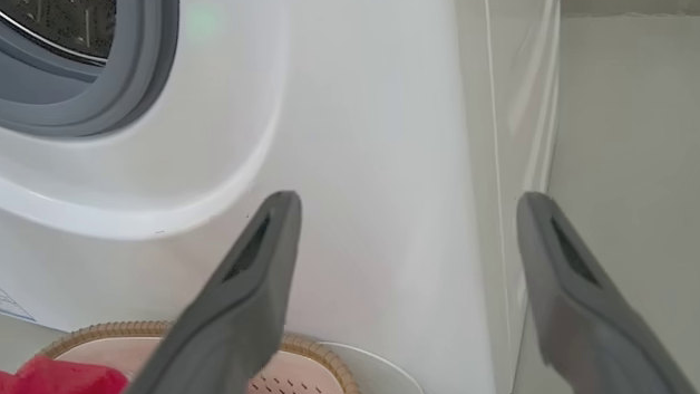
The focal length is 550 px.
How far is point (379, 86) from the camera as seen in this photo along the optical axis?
0.708ft

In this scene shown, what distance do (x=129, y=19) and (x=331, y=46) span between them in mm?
117

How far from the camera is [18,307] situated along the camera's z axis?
0.617 metres

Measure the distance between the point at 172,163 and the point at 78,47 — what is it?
18.1 cm

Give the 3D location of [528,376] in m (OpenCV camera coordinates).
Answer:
(0.153, 0.153, 0.484)

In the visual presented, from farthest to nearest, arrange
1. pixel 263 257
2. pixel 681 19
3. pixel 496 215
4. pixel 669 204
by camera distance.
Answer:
1. pixel 681 19
2. pixel 669 204
3. pixel 496 215
4. pixel 263 257

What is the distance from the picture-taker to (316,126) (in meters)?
0.246

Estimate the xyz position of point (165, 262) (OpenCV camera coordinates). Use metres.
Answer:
(-0.127, 0.044, 0.395)

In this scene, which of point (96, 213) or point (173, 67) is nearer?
point (173, 67)

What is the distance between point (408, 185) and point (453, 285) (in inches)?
2.85

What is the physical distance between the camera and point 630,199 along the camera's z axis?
60.0cm

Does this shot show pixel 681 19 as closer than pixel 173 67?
No

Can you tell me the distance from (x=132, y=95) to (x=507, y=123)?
208mm

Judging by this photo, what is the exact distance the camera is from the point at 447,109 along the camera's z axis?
0.213m

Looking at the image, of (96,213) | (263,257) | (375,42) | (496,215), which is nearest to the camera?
(263,257)

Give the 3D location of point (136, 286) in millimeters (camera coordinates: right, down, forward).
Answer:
(-164, 67, 442)

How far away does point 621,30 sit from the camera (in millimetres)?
839

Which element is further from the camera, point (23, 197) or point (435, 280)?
point (23, 197)

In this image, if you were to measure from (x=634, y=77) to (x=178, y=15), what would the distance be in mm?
704

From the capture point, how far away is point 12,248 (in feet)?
1.619

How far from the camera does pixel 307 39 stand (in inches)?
8.37

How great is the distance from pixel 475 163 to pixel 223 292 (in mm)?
174

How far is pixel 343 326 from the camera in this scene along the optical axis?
0.366 m
